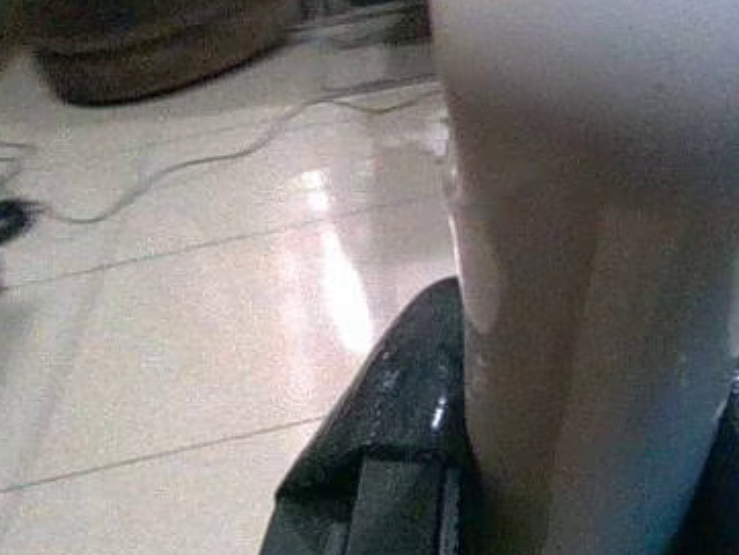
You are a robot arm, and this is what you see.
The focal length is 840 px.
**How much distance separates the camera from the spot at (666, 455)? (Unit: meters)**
0.059 m

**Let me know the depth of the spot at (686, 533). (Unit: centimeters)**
6.6 cm

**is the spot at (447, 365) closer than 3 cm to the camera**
no

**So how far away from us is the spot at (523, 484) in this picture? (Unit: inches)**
2.5 in

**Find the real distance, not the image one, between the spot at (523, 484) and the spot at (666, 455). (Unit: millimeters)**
11 mm

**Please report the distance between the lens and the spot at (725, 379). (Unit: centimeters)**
5.6 cm

